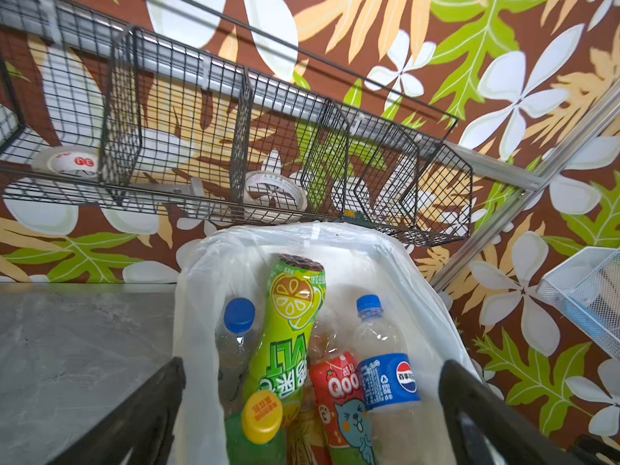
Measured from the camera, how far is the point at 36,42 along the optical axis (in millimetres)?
259

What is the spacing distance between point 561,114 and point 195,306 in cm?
72.5

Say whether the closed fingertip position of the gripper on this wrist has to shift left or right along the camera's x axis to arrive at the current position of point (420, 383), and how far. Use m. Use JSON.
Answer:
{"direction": "right", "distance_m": 0.115}

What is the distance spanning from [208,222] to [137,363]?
9.17 inches

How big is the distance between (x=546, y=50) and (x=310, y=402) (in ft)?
1.994

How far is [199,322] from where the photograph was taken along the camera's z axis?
0.180 m

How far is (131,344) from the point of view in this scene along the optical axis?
1.382ft

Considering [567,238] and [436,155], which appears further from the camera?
[567,238]

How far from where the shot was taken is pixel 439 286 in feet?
2.736

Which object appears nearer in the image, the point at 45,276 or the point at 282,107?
the point at 282,107

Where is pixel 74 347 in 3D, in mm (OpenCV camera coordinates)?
(-354, 161, 392)

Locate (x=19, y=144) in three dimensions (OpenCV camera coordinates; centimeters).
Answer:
(-35.2, -10.0, 31.4)

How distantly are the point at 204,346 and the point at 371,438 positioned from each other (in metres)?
0.210

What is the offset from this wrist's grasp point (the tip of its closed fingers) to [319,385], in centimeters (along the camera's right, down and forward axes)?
(1.1, 11.1, 19.8)

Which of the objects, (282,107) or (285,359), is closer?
(285,359)

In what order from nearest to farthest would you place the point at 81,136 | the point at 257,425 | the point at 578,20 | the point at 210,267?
the point at 257,425 < the point at 210,267 < the point at 81,136 < the point at 578,20

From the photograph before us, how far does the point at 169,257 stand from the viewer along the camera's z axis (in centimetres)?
49.6

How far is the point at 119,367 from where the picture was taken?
0.395 metres

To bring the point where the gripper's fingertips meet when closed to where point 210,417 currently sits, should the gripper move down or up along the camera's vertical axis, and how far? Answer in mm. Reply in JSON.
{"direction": "down", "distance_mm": 47}

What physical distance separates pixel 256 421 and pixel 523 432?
17.6 cm

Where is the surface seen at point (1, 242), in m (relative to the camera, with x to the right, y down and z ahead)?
(-0.464, 0.014, 0.391)

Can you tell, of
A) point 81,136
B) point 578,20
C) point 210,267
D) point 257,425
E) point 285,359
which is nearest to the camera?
point 257,425

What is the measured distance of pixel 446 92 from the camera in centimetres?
41.7

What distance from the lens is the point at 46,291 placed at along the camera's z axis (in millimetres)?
431

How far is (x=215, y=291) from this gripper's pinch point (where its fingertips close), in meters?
0.141

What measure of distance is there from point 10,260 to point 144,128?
32.2 centimetres

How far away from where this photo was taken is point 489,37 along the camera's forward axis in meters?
0.376
